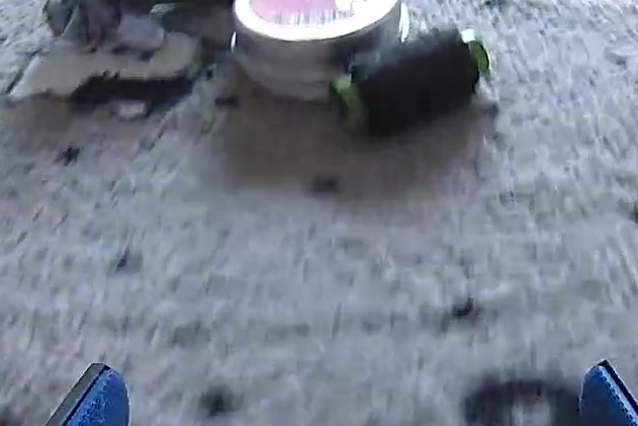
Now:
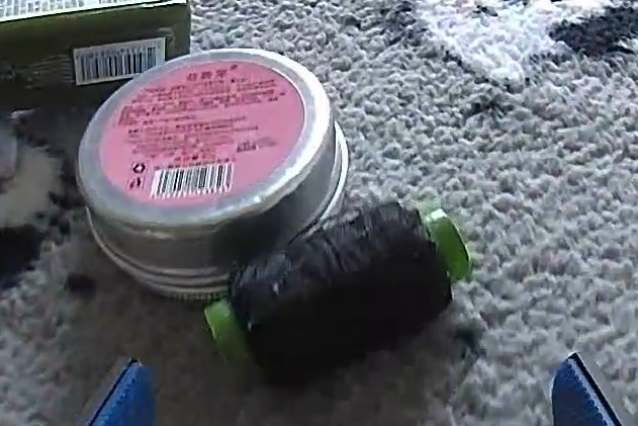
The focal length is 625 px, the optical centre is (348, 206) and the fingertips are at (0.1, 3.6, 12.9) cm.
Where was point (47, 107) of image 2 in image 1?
[184, 5]
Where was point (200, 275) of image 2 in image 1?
[321, 74]
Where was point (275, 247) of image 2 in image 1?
[372, 49]
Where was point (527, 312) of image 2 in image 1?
[528, 99]
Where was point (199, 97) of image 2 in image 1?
out of view
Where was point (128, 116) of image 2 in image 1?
out of view
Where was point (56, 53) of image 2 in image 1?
out of view
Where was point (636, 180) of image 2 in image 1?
[598, 39]
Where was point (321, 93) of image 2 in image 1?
out of view
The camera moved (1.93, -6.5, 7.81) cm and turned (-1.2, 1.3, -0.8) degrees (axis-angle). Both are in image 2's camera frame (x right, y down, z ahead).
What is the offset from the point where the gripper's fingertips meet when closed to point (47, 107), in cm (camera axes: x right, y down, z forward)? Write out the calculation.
In image 1: (184, 5)
Lens distortion: too large to triangulate
Depth ≈ 18.1 cm
Right of the camera ≈ -9.6 cm
Down from the camera ≈ -3.1 cm
From the fingertips = (right, down, depth) - fingertips = (-9.6, -3.1, 18.1) - (0.1, 3.6, 12.9) = (-9.7, -6.7, 5.2) cm
Between the fingers? no
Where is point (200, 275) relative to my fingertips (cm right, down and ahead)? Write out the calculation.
In image 1: (321, 74)
Lens distortion: small
Corrected for the turn = (321, 74) rotated by (1.2, -1.3, 0.8) degrees = (309, 60)
Disparity in y = 60 - 275 = -215 px
Pixels from centre = 60 - 206 = -146 px
Depth = (focal length · move down - pixels from centre · move ahead) / disparity = (625 · (-6.5) - (-146) · 7.81) / (-215) = (-4062.5 - (-1140.26)) / (-215) = -2922.24 / (-215) = 13.6 cm
Right of the camera = (x - centre x) · depth / focal length = (200 - 348) · 13.6 / 625 = -3.2 cm
Down from the camera = (y - centre y) · depth / focal length = (275 - 206) · 13.6 / 625 = 1.5 cm
From the fingertips = (right, down, depth) - fingertips = (-3.2, 1.5, 13.6) - (0.1, 3.6, 12.9) = (-3.3, -2.1, 0.7) cm
Between the fingers? no
